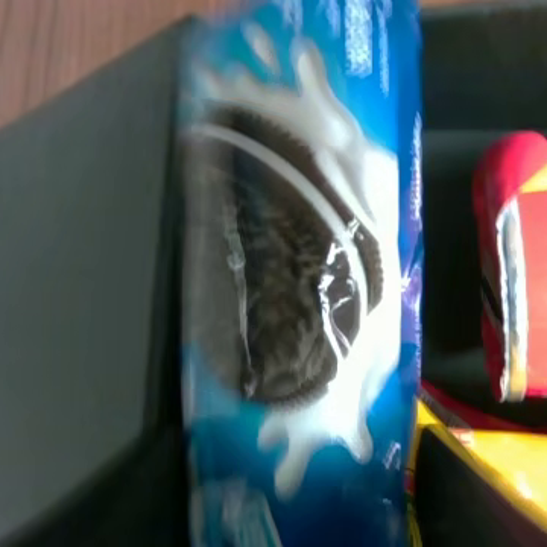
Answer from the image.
Input: alignment move for the blue foil snack packet at 300,143? (Unit: mm)
Output: right by 2 mm / up by 57 mm
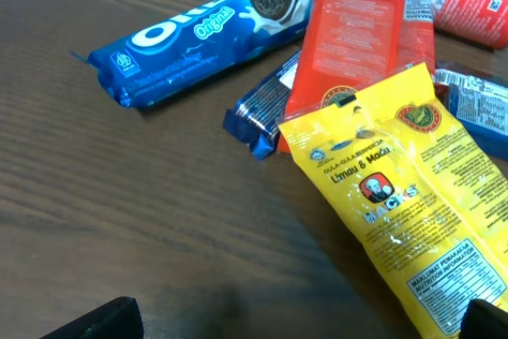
Input: alignment move for the blue packet at 256,113? (Unit: mm)
Output: left by 25 mm / up by 22 mm
